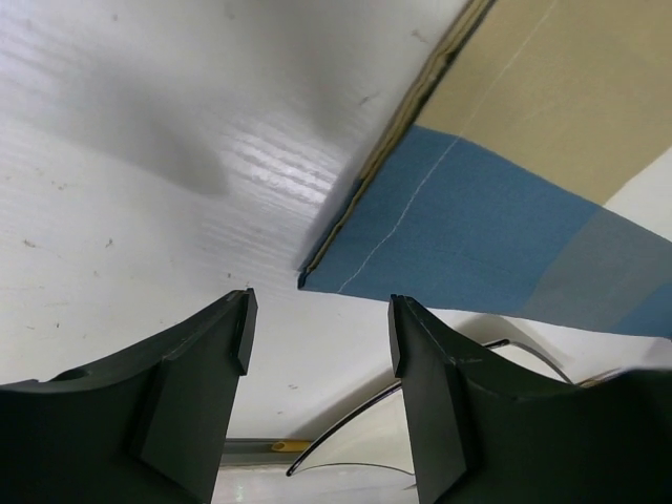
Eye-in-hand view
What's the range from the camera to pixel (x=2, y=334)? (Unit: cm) 17.8
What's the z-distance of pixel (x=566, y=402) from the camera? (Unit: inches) 1.7
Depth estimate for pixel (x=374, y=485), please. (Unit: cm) 55.2
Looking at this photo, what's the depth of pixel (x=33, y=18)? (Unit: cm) 10.3
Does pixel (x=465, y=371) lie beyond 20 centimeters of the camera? No
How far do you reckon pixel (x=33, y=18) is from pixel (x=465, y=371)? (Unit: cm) 13.2
